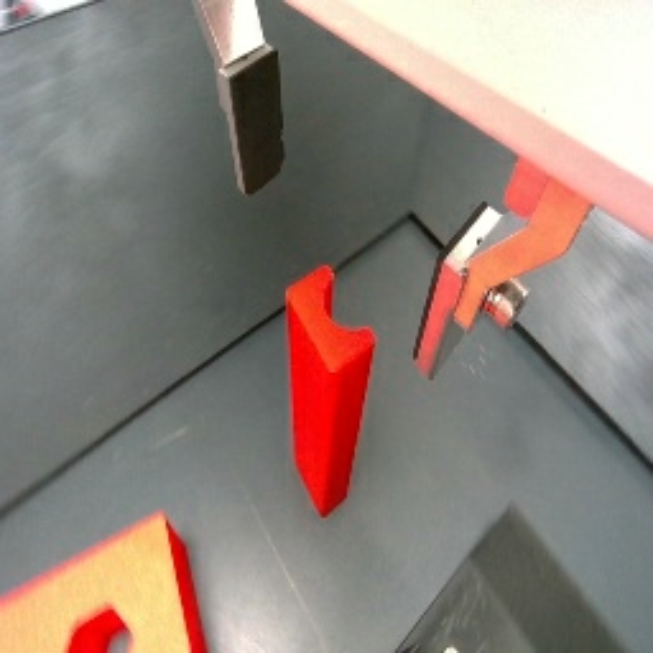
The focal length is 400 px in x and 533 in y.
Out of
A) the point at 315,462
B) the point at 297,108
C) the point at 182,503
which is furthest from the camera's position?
the point at 297,108

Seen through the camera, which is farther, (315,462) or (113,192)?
(113,192)

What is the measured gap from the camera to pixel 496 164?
14.38 inches

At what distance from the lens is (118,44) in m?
0.28

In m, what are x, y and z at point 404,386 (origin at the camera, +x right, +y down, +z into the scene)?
(0.071, 0.037, 0.329)

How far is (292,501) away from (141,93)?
9.73 inches

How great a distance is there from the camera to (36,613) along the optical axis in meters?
0.21

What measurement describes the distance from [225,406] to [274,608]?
11.7 cm

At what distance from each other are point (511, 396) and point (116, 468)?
1.027ft

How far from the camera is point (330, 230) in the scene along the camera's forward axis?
0.37 meters

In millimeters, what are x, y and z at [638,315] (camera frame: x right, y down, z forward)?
(246, -7, 303)

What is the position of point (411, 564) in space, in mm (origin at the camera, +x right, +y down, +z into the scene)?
(63, 121, 268)

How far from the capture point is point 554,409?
1.058 ft

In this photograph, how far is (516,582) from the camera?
0.25 meters

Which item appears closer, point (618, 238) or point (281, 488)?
point (281, 488)

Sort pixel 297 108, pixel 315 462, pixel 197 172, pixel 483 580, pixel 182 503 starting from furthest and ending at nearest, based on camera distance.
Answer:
pixel 297 108 > pixel 197 172 > pixel 182 503 > pixel 483 580 > pixel 315 462

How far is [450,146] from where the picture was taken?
1.280ft

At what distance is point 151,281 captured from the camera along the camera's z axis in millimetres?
302

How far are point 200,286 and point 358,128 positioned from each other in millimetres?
183

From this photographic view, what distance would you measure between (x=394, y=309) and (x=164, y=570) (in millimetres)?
240

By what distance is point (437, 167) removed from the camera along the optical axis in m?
0.40

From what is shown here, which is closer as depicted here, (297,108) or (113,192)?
(113,192)

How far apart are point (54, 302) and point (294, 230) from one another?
18.7 cm
